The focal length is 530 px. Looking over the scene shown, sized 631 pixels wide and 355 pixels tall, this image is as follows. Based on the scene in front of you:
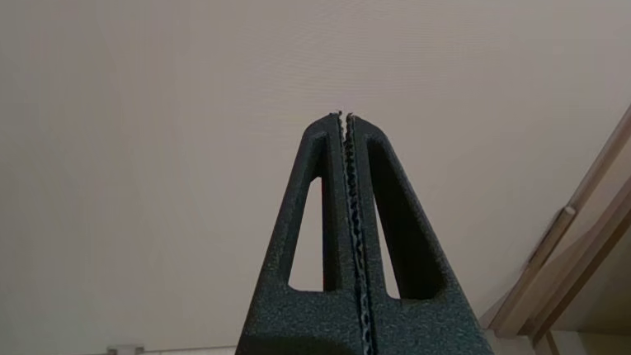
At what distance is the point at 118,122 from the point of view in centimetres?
52.5

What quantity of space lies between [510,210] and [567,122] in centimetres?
15.3

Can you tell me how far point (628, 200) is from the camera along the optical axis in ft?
2.238

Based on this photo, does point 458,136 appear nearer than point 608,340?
Yes

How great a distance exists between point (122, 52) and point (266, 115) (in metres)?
0.156

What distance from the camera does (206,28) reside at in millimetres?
472

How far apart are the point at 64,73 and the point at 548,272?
705mm

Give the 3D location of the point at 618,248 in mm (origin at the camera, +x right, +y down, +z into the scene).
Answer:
(404, 94, 727)

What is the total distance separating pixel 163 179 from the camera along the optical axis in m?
0.586

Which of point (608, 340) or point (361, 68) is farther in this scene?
point (608, 340)

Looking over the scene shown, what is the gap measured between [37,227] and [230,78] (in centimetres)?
30.4

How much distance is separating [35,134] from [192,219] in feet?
0.667

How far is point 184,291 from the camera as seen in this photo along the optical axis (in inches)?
28.37

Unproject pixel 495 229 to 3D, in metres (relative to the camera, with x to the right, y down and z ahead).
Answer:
(0.247, 0.072, 0.745)

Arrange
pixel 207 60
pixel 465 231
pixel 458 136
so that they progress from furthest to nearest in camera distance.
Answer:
pixel 465 231, pixel 458 136, pixel 207 60

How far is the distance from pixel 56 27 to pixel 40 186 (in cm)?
19.9

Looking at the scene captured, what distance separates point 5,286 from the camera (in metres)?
0.670

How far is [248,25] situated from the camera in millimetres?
478

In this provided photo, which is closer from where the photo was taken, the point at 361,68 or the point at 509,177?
the point at 361,68

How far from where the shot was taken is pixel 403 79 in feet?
1.785

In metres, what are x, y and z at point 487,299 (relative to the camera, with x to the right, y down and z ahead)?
(0.279, 0.198, 0.881)

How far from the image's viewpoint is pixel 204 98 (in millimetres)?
524

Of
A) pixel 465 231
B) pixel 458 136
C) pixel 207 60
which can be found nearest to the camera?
pixel 207 60
